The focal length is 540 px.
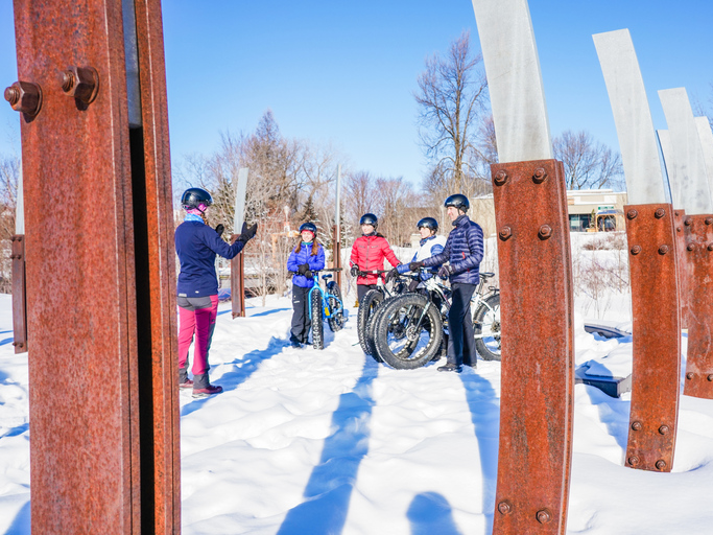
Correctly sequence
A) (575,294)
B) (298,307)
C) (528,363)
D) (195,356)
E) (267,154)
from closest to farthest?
(528,363), (195,356), (298,307), (575,294), (267,154)

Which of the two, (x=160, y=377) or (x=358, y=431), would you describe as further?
(x=358, y=431)

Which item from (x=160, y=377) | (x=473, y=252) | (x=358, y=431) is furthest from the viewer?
(x=473, y=252)

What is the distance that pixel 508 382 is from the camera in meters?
1.52

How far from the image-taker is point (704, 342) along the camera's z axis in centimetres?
373

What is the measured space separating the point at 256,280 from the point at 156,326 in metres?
15.7

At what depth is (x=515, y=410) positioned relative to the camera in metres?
1.50

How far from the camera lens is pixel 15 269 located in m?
6.24

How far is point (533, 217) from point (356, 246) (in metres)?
7.12

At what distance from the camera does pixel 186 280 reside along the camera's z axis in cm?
529

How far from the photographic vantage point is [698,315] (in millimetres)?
3758

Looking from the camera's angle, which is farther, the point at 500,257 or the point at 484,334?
the point at 484,334

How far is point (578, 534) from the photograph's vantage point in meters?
1.97

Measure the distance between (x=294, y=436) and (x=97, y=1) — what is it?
121 inches

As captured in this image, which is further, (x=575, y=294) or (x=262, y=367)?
(x=575, y=294)

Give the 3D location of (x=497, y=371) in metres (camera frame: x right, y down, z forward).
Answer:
(1.52, 1.12, 5.84)

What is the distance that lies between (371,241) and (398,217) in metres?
31.6

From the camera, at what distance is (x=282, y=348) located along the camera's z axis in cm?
762

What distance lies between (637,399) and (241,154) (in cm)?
3823

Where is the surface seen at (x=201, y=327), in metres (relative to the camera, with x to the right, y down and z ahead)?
(-1.51, 0.59, 5.30)

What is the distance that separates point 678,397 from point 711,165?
11.6 feet

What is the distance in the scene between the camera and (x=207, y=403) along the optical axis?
4428 mm

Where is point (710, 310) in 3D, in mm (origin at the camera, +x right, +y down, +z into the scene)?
(2504, 306, 3810)
